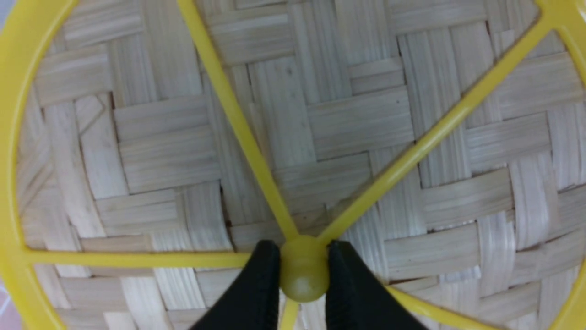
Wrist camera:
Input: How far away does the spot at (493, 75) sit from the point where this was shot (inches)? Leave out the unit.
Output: 5.1
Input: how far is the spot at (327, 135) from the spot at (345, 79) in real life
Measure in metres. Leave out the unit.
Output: 0.018
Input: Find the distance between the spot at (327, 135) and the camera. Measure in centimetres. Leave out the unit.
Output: 12.8
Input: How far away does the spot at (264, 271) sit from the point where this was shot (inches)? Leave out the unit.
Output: 3.7
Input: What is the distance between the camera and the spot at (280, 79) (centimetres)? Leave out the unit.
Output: 12.7
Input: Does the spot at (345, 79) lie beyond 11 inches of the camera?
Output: no
